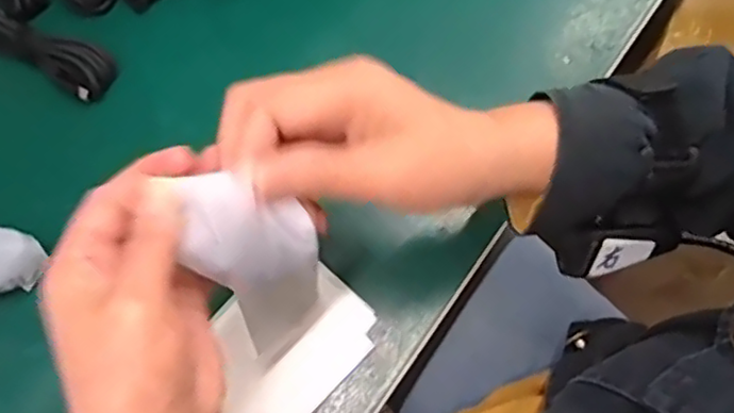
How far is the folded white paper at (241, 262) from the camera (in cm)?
31.0
